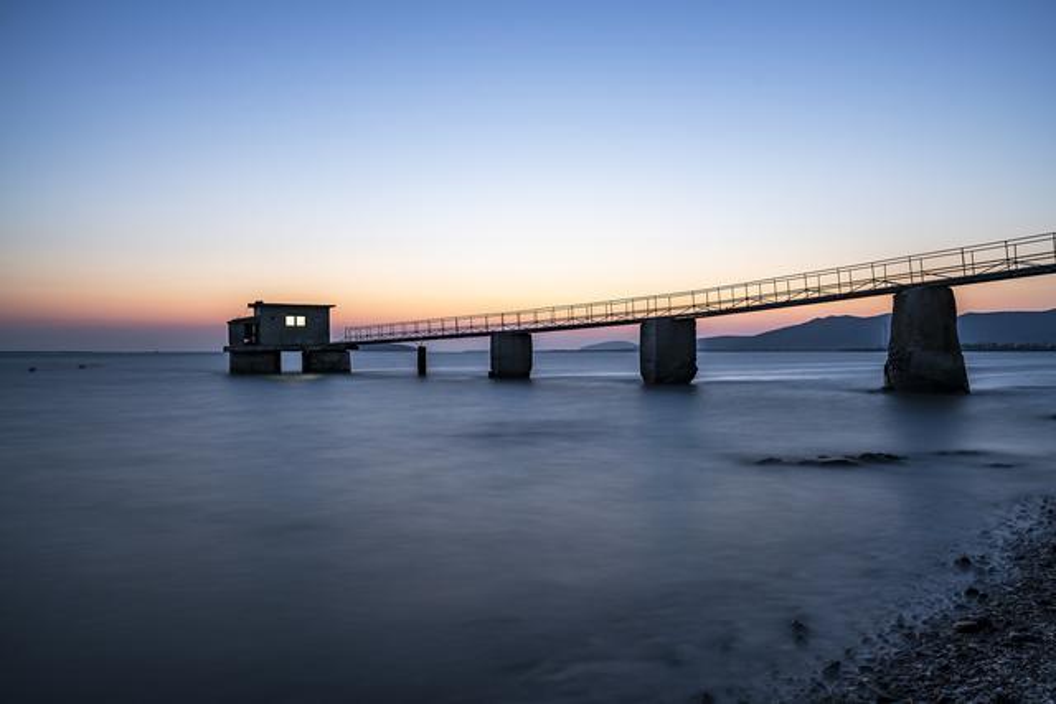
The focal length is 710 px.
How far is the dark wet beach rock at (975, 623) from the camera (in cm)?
510.2
